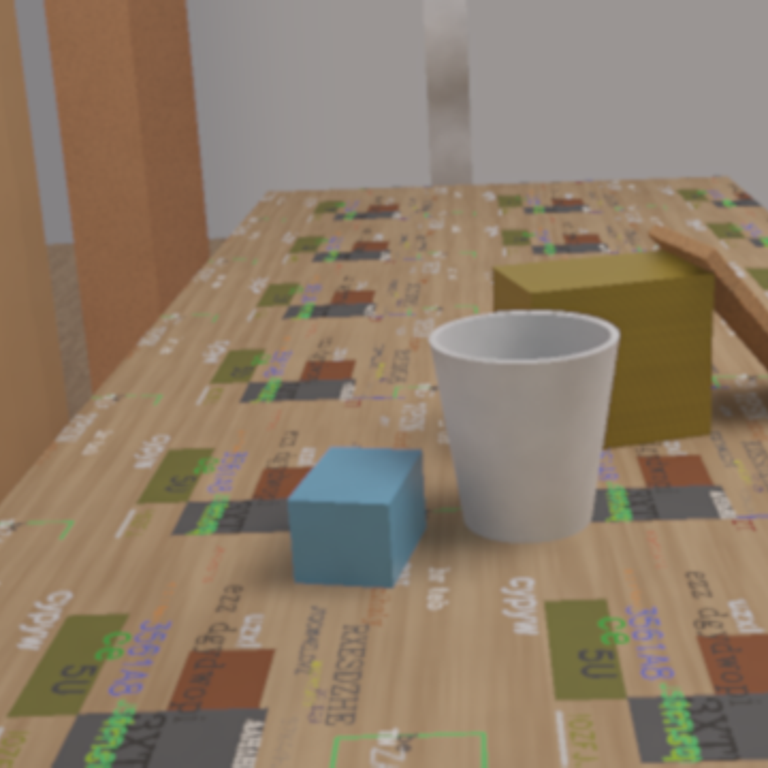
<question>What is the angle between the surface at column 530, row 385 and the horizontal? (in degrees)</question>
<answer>82 degrees</answer>
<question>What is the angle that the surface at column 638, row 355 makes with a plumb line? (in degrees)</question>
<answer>0 degrees</answer>
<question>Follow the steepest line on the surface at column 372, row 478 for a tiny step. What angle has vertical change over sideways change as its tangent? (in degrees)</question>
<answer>0 degrees</answer>
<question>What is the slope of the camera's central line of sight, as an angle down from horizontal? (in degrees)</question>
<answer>17 degrees</answer>
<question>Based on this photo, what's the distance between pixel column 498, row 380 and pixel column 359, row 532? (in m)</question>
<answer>0.08 metres</answer>
